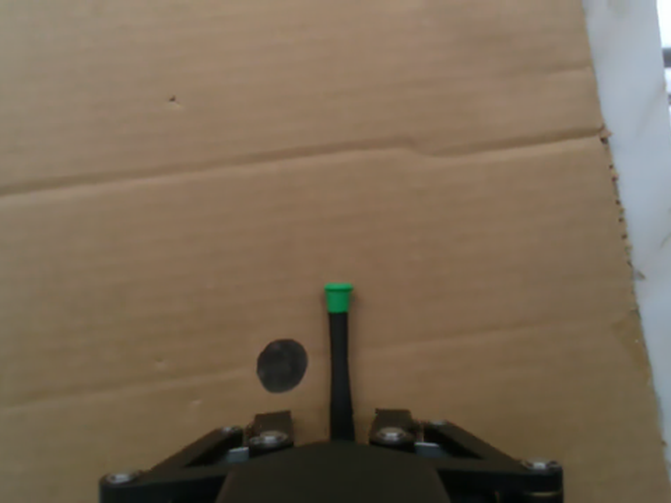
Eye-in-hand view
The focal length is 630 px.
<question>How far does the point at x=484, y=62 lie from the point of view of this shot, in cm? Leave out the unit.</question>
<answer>28.0</answer>
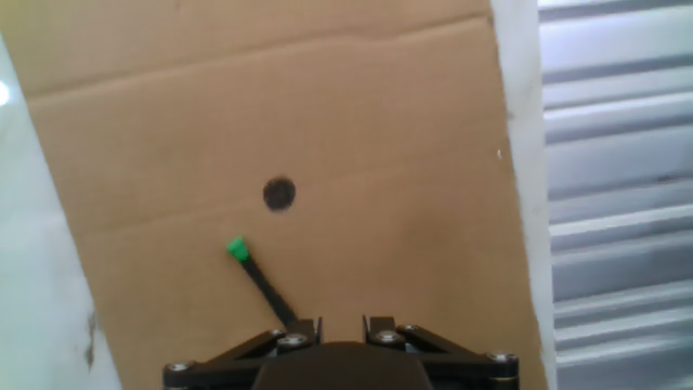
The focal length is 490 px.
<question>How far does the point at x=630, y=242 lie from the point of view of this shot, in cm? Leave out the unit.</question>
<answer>35.6</answer>
